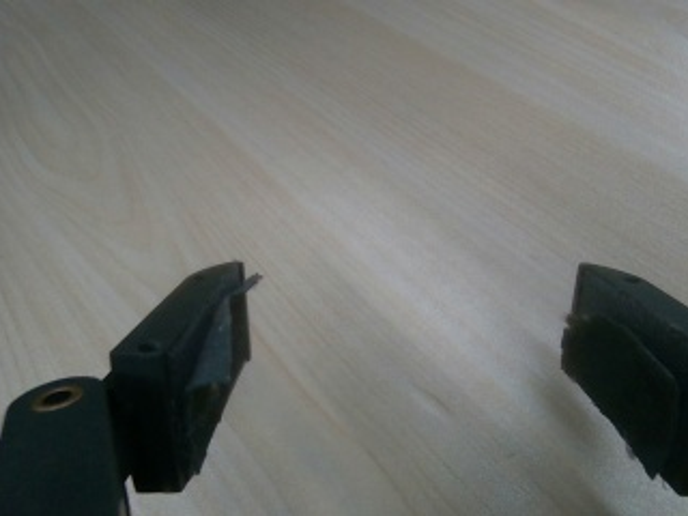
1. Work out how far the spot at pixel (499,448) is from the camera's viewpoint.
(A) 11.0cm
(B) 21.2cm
A
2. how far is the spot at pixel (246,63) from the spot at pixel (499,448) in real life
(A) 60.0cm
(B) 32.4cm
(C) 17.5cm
C
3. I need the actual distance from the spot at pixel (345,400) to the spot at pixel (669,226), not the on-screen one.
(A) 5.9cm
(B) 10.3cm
B
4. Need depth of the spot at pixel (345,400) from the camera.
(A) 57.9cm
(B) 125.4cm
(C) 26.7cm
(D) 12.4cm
D
